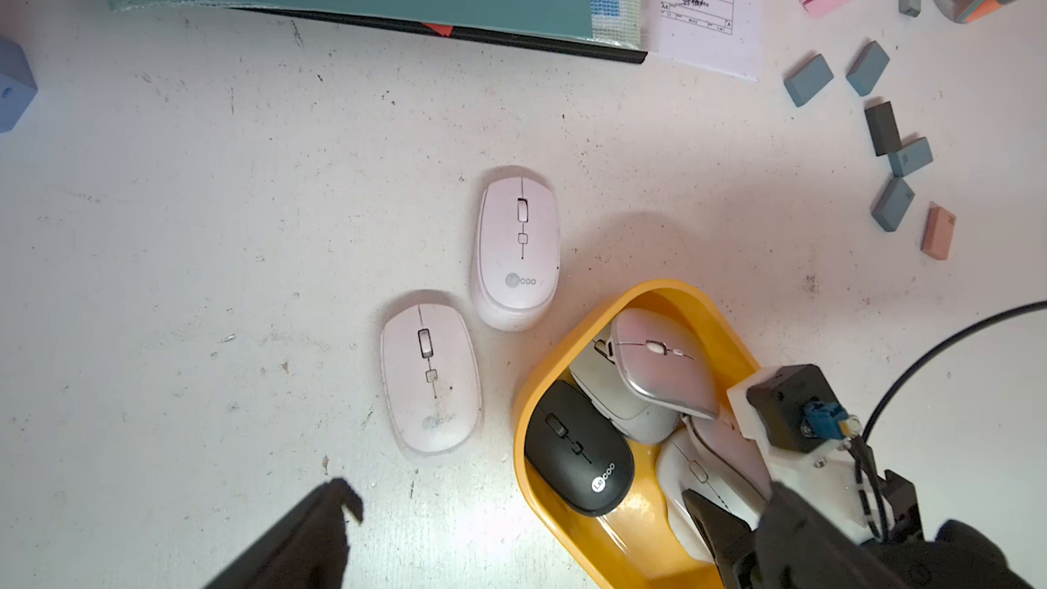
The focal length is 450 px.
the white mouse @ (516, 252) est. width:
5.7 centimeters
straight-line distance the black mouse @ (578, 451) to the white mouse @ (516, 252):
13.2 centimeters
